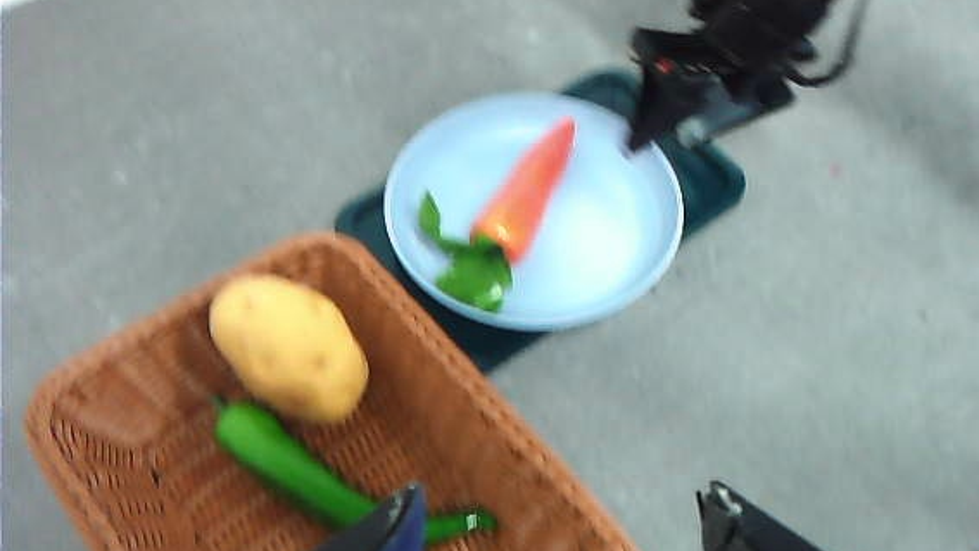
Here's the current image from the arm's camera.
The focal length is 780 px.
To push the tan potato closer to the carrot, which way in the camera image should the gripper shove it, left or right? Answer in JSON.
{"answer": "right"}
After turning the image a quarter turn counterclockwise, would the tan potato sit below or above the carrot? Answer in JSON.
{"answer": "below"}
